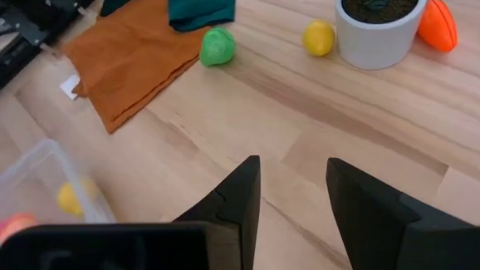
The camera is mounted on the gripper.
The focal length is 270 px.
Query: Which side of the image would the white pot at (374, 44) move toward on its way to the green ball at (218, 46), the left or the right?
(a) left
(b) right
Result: a
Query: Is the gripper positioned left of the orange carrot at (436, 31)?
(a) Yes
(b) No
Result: a
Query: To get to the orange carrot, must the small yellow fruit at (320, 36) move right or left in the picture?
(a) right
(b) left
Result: a
